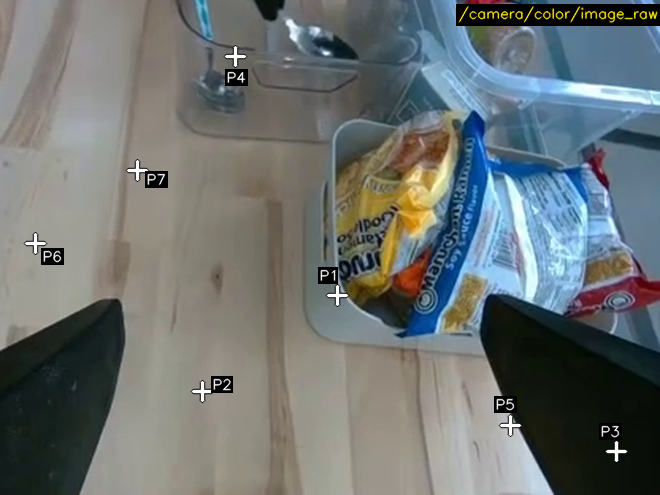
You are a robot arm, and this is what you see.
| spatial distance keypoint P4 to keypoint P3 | 398mm |
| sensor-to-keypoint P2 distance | 323mm |
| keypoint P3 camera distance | 79mm |
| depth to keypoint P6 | 319mm |
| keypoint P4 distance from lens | 411mm |
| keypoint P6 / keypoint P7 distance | 88mm |
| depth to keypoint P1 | 313mm |
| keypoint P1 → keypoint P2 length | 106mm |
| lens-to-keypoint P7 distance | 366mm |
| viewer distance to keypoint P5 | 392mm |
